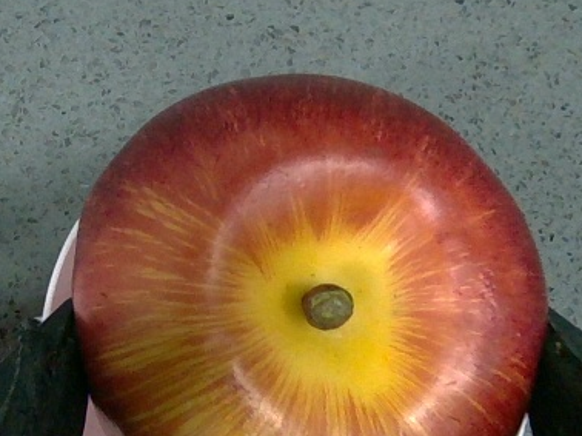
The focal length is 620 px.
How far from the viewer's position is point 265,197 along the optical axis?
0.084m

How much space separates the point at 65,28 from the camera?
0.213 meters

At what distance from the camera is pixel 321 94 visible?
92 mm

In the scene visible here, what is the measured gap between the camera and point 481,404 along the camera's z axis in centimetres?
8.5

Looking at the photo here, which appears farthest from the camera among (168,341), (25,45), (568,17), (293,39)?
(568,17)

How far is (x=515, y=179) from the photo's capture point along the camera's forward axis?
0.235 meters

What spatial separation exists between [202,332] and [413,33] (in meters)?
0.195

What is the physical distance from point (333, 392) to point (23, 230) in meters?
0.140

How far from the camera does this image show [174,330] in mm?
81

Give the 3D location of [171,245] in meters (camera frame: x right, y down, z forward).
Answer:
(-0.016, 0.004, 0.082)

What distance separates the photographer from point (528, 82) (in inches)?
9.84

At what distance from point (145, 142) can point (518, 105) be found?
19.3 cm

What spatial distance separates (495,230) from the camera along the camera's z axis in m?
0.090

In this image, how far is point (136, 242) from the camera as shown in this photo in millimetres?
83

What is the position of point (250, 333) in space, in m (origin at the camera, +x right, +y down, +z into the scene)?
(-0.006, 0.015, 0.082)

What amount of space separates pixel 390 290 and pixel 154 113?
5.78 inches

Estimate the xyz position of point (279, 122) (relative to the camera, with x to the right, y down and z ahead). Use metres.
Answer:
(-0.002, -0.014, 0.088)

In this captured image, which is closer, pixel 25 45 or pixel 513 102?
pixel 25 45

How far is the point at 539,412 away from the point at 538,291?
19mm

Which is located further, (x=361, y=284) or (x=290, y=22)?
(x=290, y=22)

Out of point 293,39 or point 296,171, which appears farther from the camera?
point 293,39

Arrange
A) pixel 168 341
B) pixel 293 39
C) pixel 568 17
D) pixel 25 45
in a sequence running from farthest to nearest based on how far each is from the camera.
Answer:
pixel 568 17, pixel 293 39, pixel 25 45, pixel 168 341

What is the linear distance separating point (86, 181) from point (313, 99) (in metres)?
0.128
